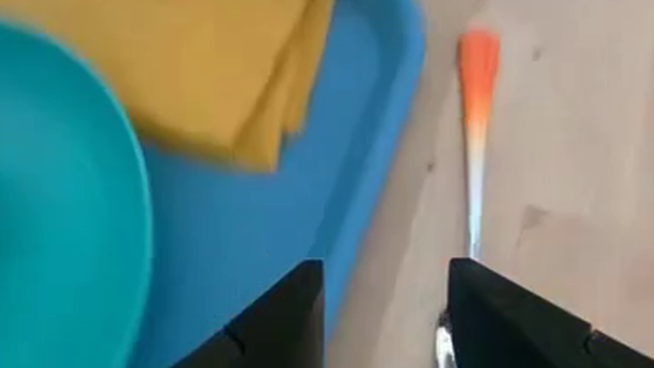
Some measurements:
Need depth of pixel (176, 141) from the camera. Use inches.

approximately 10.3 in

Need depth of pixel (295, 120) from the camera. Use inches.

approximately 10.5 in

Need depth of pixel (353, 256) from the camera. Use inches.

approximately 8.8 in

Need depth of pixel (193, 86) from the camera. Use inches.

approximately 10.5 in

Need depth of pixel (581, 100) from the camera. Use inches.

approximately 10.6 in

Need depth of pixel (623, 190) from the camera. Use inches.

approximately 9.9 in

